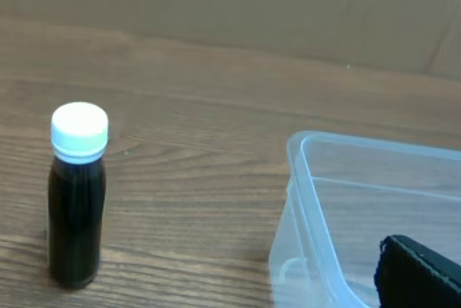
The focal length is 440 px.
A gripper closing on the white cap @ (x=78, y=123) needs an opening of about 0.029 m.
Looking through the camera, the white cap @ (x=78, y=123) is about 0.226 m away.
